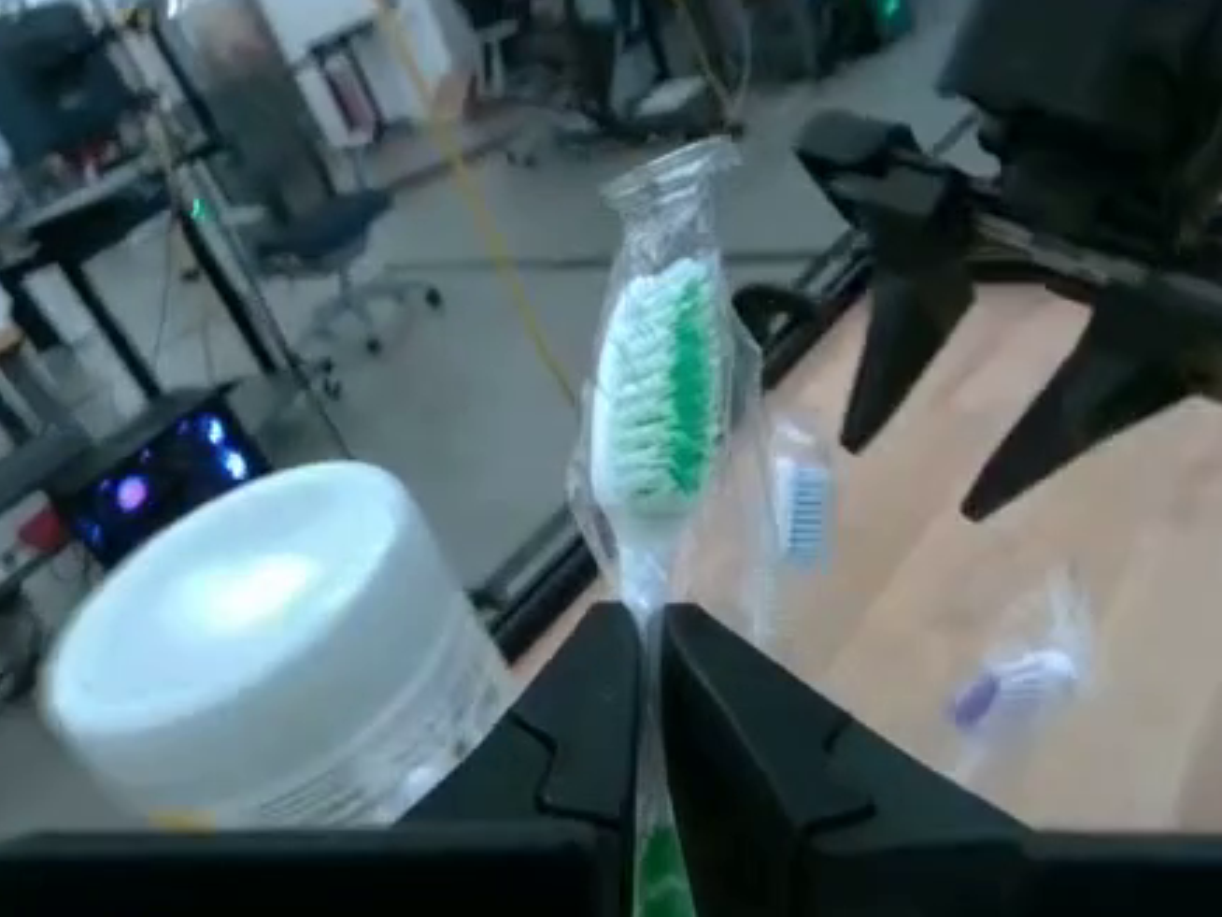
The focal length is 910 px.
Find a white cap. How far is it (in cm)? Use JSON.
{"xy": [245, 651], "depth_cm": 20.7}
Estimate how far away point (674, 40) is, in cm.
460.7
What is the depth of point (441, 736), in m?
0.23
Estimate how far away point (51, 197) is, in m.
2.71
